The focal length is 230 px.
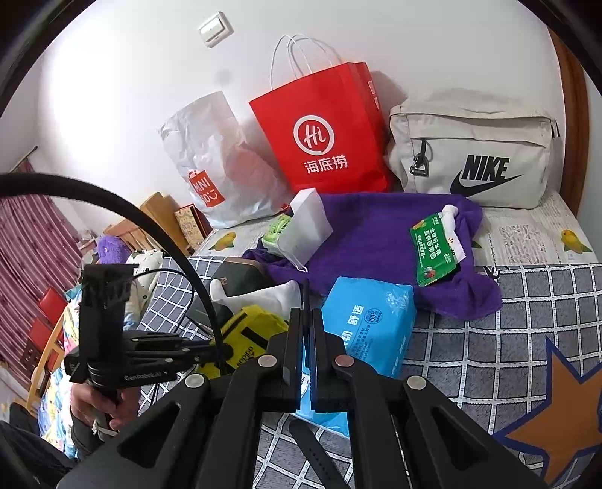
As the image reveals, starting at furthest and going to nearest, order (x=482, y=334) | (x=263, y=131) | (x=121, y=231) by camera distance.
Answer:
(x=121, y=231)
(x=263, y=131)
(x=482, y=334)

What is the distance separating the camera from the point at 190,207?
2.870 ft

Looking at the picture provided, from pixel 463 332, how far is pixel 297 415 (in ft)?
0.617

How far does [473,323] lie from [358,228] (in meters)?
0.249

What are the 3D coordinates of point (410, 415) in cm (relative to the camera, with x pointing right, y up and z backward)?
(3.2, -4.9, -5.3)

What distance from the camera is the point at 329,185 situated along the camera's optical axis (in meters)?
0.471

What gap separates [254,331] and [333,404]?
181mm

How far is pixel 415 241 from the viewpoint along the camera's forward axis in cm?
31.5

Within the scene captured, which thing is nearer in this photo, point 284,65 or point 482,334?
point 482,334

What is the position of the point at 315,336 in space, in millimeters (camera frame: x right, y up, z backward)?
(4, -35, -95)

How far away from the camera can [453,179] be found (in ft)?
1.013

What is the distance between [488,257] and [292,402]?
32.4 centimetres

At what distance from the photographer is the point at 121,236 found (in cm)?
135.0

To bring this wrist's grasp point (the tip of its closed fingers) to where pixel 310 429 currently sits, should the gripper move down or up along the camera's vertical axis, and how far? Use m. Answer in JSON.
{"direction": "down", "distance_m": 0.139}

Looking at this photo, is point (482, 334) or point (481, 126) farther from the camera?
point (481, 126)

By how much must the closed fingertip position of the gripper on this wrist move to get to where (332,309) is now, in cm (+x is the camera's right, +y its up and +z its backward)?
(2.5, -1.8, -9.9)

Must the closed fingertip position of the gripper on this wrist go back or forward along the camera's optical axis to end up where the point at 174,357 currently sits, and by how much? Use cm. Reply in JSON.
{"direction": "forward", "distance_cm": 3.8}

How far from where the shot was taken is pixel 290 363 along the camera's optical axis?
7.8cm

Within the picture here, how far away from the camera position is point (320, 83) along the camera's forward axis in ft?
1.052

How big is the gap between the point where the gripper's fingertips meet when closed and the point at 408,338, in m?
0.129

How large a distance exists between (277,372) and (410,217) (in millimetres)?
357

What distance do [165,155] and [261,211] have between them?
0.582m

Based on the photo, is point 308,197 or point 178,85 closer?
point 308,197

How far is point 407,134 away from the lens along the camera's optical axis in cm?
33.3

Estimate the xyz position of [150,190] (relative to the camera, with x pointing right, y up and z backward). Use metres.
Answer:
(-0.789, 0.330, -0.940)

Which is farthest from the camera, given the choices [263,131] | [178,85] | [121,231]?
[121,231]

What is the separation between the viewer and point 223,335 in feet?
0.712
